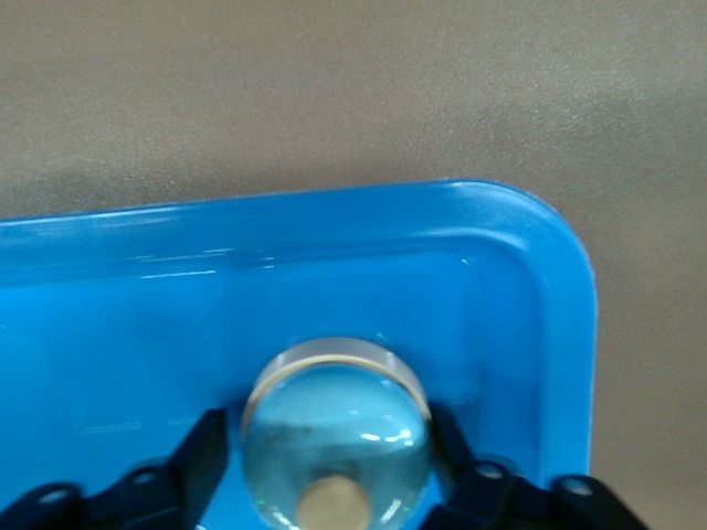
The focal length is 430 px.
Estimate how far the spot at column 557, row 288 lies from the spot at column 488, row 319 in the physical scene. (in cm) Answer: 3.4 centimeters
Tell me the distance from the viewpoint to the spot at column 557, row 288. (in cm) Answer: 10.9 centimeters
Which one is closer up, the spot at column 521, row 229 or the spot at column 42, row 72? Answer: the spot at column 521, row 229
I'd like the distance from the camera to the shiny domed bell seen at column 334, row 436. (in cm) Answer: 12.0 centimeters
